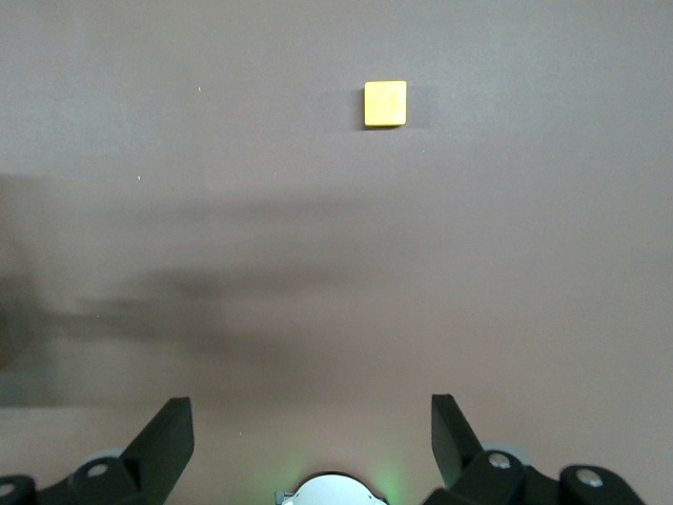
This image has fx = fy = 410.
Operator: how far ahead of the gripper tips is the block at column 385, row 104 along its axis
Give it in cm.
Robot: 35.1
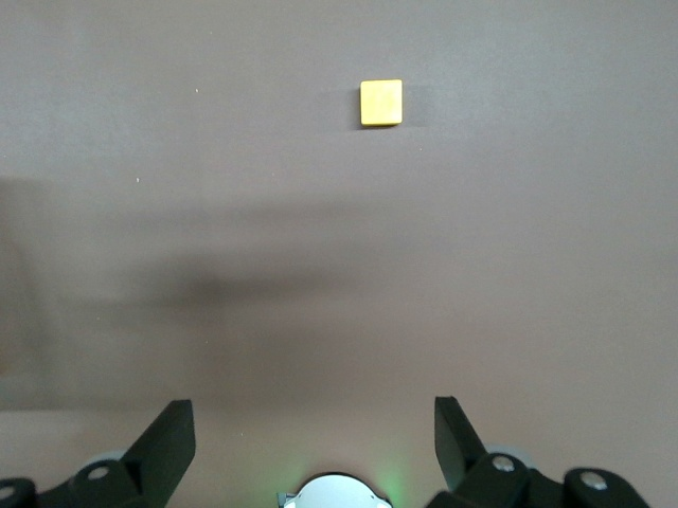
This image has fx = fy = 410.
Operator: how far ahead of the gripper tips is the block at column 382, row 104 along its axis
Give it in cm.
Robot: 35.7
